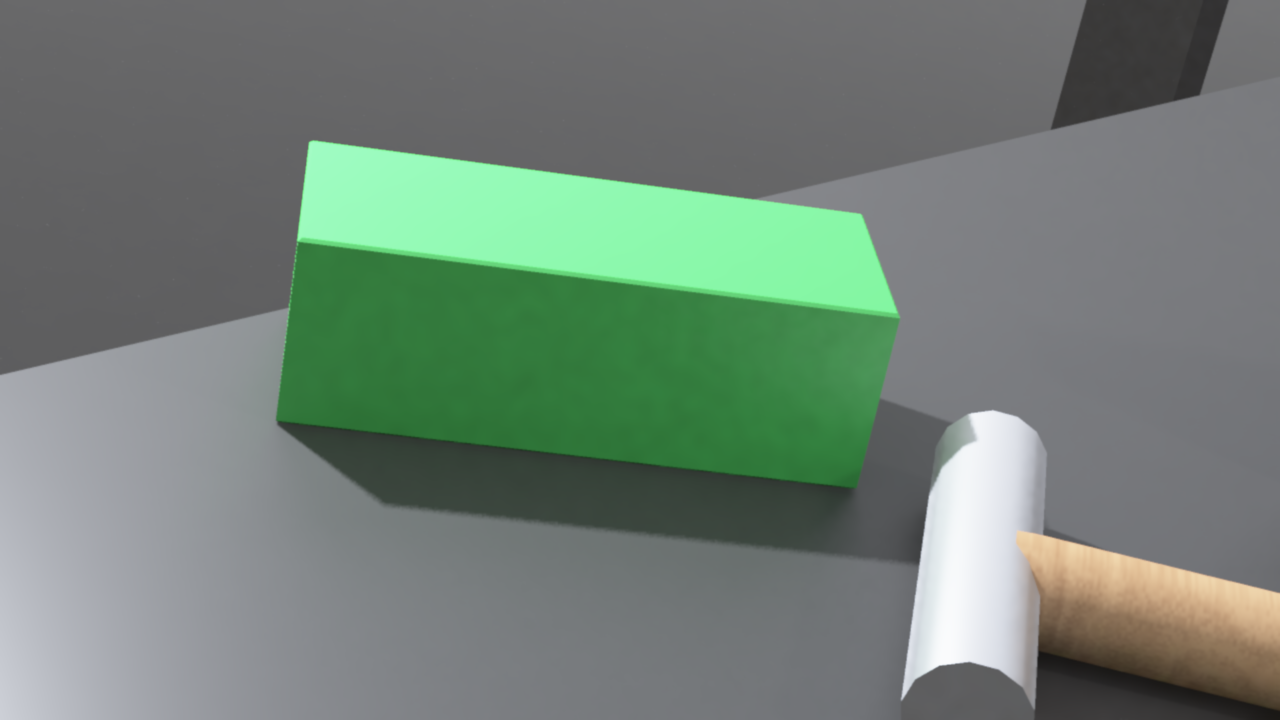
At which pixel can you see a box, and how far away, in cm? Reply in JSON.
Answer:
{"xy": [584, 318], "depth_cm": 55.0}

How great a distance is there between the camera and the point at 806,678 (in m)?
0.50

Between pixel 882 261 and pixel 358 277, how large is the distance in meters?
0.21

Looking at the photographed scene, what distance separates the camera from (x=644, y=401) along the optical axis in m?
0.56

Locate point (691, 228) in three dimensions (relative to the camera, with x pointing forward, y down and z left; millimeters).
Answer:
(578, -32, -12)

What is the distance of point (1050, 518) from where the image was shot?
58.3cm

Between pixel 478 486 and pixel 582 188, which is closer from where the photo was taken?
pixel 478 486

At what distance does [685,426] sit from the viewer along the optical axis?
56.6 centimetres

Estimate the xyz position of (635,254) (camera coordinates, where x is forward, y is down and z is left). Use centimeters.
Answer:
(55.9, -2.5, 0.1)

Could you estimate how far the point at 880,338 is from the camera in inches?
21.97

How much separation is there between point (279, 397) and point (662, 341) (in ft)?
0.29

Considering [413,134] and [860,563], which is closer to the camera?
[860,563]

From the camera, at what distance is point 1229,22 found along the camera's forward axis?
3.46m

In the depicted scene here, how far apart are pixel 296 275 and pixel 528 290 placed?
52mm

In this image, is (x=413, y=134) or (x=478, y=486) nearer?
(x=478, y=486)

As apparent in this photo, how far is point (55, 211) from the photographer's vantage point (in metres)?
2.26

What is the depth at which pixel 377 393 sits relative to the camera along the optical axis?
1.822 feet

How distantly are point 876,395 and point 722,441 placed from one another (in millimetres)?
38
